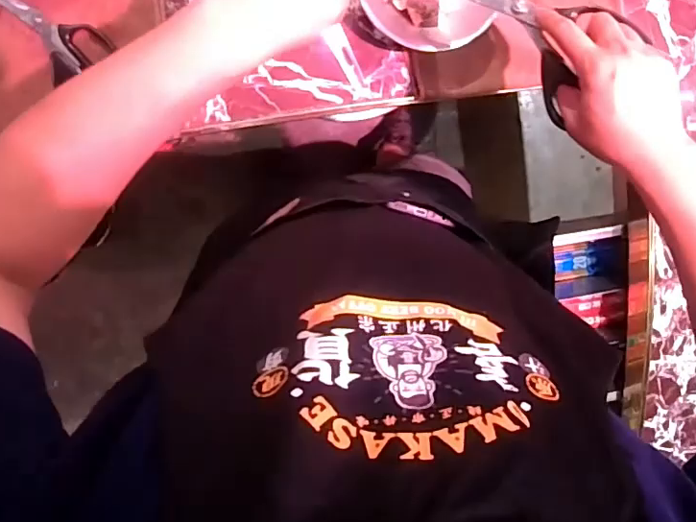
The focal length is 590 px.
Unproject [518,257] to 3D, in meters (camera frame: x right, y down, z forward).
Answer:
(0.208, 0.000, 0.700)

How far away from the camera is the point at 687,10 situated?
0.603 metres

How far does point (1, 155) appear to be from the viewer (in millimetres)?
299

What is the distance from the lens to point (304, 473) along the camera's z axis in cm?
25.1

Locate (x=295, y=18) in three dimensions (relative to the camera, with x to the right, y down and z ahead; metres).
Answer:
(-0.032, -0.148, 0.340)

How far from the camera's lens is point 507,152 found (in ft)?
4.716

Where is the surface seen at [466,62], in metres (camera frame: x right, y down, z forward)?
(0.130, -0.210, 0.600)

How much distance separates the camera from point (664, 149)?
0.376m

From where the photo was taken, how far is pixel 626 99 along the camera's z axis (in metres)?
0.378

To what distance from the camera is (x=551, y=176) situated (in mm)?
1450

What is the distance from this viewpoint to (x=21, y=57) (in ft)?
1.831

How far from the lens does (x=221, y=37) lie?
332mm
